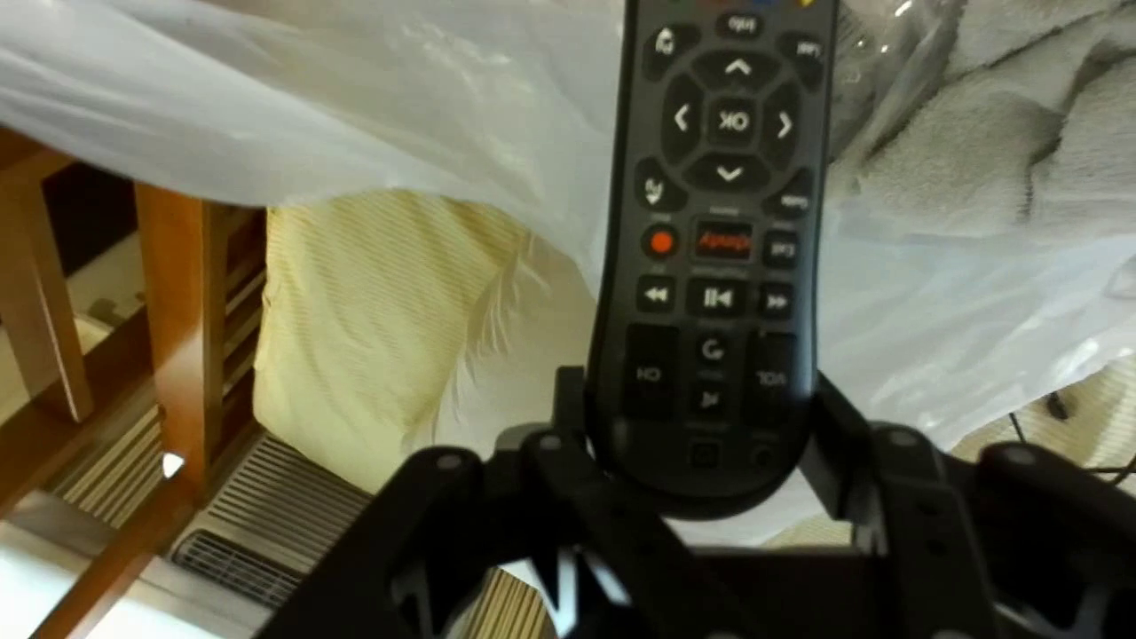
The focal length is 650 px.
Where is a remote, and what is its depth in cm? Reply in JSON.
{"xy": [718, 265], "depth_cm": 13.6}
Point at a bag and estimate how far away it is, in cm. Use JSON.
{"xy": [966, 311], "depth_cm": 29.7}
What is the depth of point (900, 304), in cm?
30.6
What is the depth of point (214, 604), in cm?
98.1
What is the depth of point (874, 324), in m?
0.318
